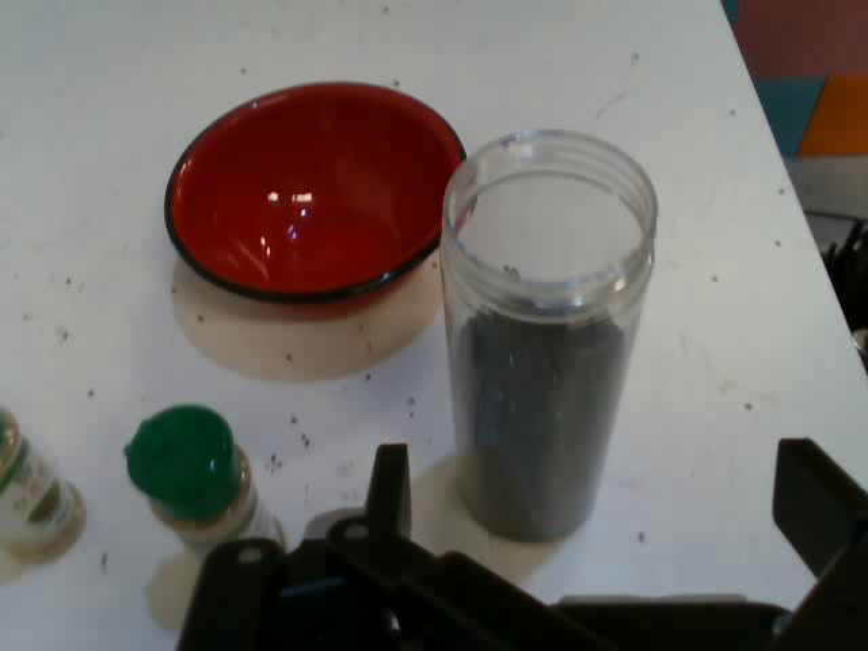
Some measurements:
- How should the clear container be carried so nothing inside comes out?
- Keep it upright and steady
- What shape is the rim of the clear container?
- Round
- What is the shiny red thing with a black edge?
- A bowl
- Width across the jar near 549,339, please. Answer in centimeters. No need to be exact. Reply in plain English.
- I'd estimate 6 cm.
